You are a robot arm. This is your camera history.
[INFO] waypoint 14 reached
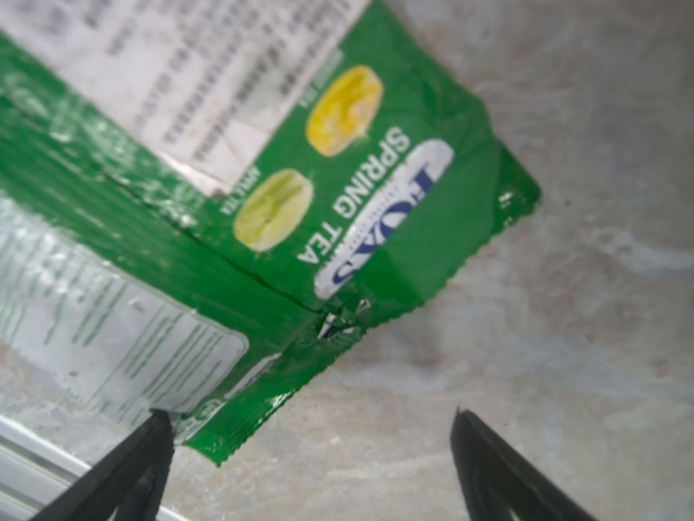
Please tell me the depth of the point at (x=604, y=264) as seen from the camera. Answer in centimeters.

9.6cm from the camera.

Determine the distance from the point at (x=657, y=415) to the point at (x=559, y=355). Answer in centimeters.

About 4.8cm apart.

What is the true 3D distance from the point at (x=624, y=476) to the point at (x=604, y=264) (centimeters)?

Looks like 9.4cm.

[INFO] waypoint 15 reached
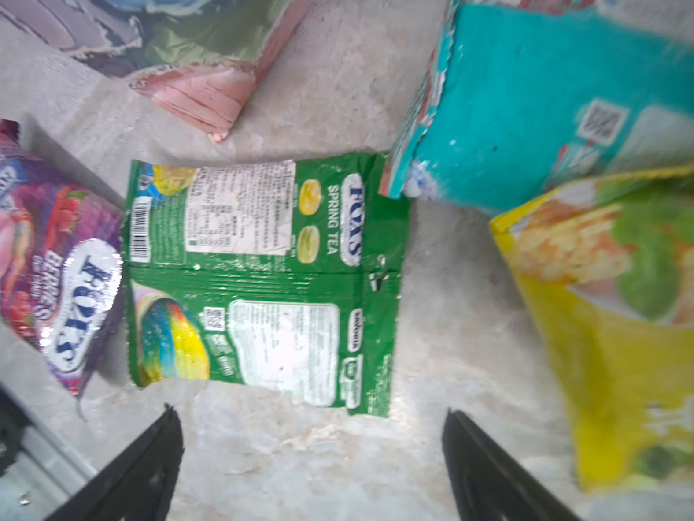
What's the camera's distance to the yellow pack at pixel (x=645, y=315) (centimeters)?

It's 10.1cm away.

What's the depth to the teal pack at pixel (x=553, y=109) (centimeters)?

It's 11.7cm away.

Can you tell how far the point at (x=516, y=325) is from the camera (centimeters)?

I'd say 15.9cm.

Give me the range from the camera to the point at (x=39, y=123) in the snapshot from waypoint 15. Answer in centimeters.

I'd say 19.6cm.

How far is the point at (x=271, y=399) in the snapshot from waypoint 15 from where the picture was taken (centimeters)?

The depth is 18.8cm.

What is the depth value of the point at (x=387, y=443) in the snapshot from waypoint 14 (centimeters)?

About 11.9cm from the camera.

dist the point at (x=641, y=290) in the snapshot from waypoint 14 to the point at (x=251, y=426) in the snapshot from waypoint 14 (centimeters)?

Straight line: 12.9cm.

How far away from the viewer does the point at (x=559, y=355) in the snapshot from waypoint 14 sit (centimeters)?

About 10.8cm.

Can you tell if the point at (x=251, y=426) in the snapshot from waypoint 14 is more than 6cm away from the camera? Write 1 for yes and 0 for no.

1

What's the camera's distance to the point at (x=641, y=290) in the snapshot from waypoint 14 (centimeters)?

Maybe 10.0cm.

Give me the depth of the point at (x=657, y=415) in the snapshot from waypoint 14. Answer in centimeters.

Roughly 12.1cm.

